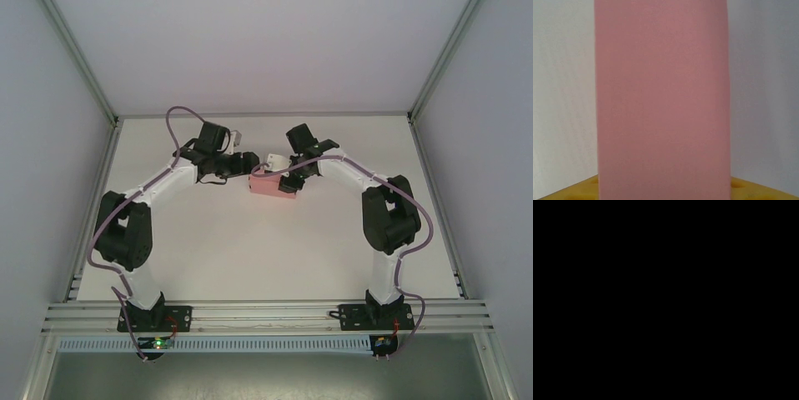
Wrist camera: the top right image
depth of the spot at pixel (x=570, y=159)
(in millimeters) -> approximately 157 mm
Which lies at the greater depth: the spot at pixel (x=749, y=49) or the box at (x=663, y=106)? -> the spot at pixel (x=749, y=49)
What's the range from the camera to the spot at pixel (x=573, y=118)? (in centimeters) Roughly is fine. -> approximately 16 cm
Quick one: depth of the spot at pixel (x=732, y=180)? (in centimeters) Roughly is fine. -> approximately 8 cm
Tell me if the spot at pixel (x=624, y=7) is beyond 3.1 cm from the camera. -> yes
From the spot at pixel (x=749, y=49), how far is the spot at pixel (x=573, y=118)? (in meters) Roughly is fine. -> approximately 0.15 m
